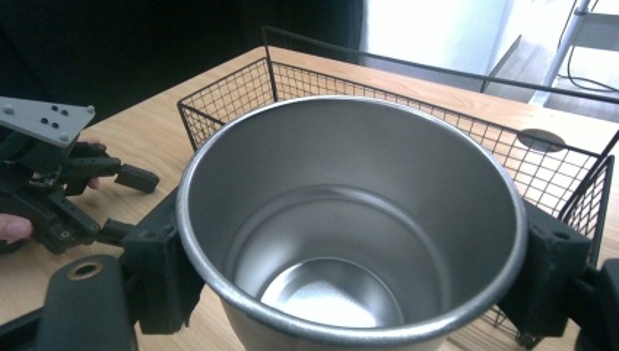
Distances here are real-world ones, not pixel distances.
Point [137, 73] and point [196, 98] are 78.0 centimeters apart.
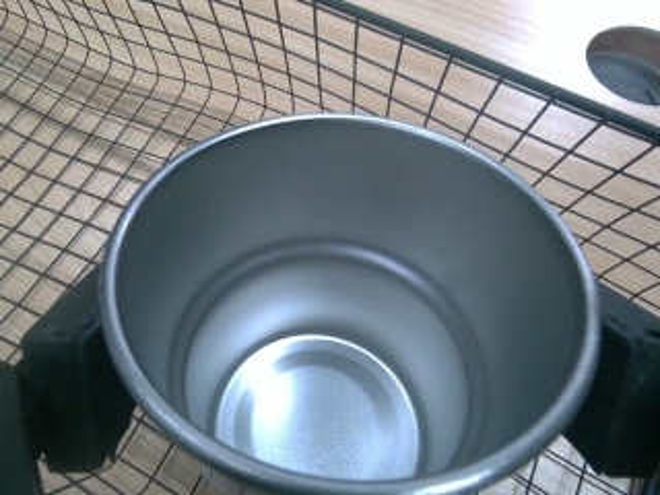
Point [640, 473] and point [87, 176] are 19.5 centimeters apart.
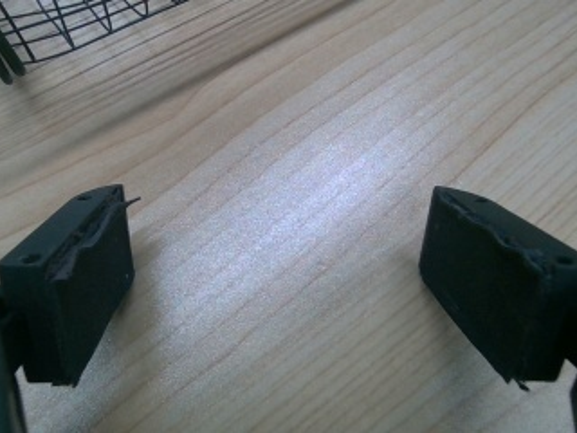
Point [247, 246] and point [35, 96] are 9.0 centimeters apart.
